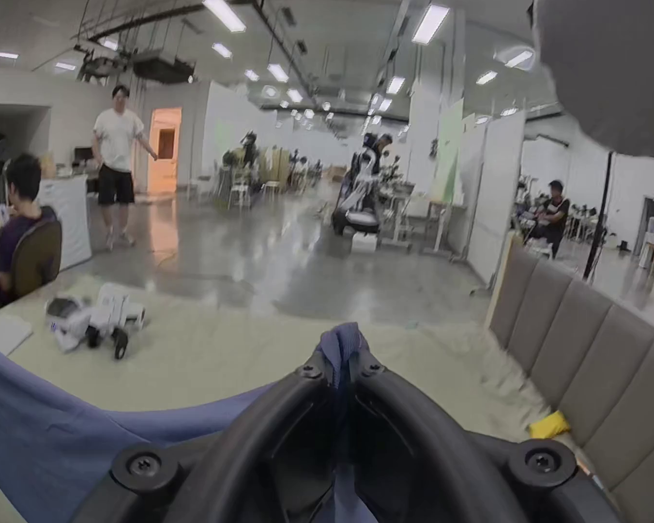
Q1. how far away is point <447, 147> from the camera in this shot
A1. 3.5 m.

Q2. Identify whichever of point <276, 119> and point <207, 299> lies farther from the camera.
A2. Point <276, 119>.

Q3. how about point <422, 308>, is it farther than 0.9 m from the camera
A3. Yes.

